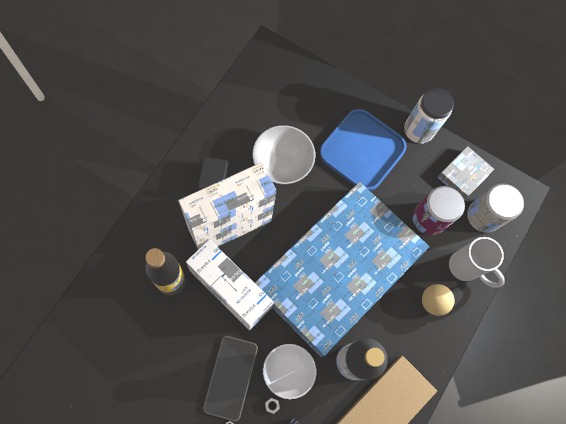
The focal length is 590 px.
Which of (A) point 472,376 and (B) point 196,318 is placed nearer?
(B) point 196,318

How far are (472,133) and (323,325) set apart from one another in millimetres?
658

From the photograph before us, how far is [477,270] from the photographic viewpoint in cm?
114.2

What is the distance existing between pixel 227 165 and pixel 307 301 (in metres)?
0.34

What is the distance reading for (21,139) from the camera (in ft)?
6.87

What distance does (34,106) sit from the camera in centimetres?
213.4

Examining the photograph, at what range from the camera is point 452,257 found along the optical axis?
1.23 metres

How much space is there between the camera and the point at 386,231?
1.20 meters

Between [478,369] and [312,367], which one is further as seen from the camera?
[478,369]

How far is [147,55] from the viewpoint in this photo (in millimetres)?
2221

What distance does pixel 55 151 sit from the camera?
2090 millimetres

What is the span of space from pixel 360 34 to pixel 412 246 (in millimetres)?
524

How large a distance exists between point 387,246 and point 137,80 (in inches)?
54.09

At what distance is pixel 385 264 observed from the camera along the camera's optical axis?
117.7 cm

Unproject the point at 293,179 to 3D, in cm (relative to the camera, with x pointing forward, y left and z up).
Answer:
(125.3, -2.2, 6.9)

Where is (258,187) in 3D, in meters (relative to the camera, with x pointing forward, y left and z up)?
(1.043, 0.044, 0.044)

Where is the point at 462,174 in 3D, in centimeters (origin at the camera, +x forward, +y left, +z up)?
(127.2, -38.1, 7.9)

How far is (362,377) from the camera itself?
1.02 metres

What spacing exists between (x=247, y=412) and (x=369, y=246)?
1.318 ft

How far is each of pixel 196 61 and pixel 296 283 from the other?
4.376ft
